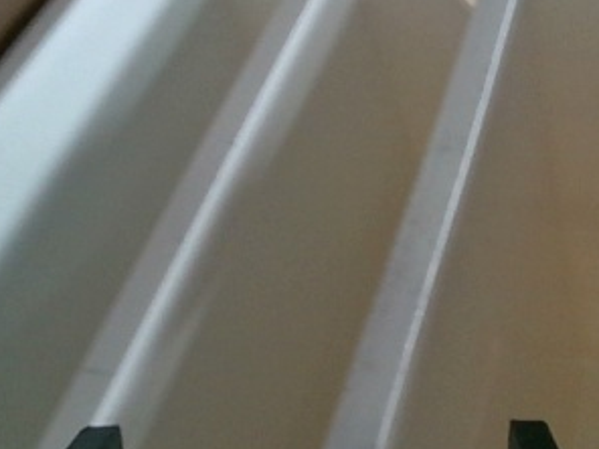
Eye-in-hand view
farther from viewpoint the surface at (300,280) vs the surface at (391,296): The surface at (300,280).
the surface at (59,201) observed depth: 10.2 inches.
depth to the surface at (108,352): 7.9 inches.
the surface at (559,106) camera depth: 10.9 inches.
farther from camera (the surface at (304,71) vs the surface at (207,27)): The surface at (207,27).
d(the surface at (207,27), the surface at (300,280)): 4.7 inches.
